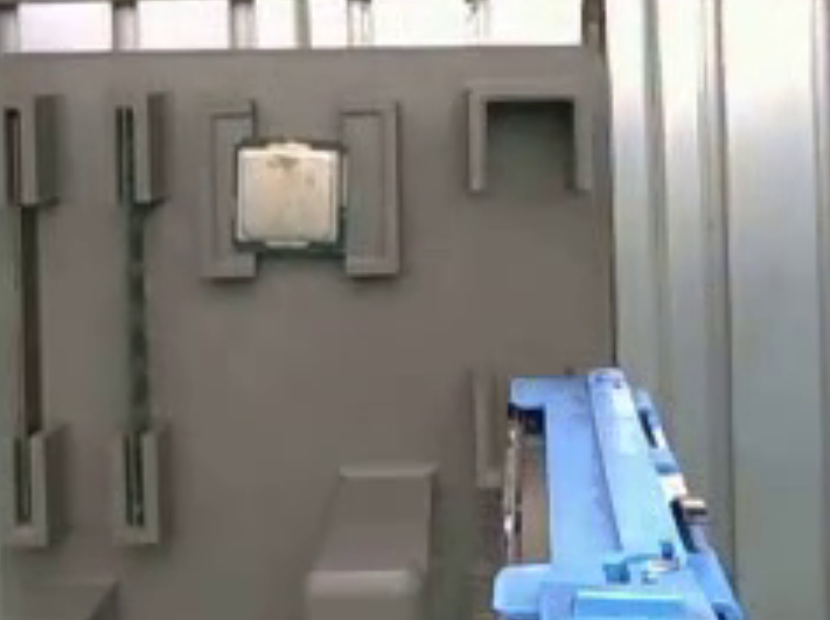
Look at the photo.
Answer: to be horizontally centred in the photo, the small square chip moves right.
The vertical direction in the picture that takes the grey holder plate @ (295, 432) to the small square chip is up.
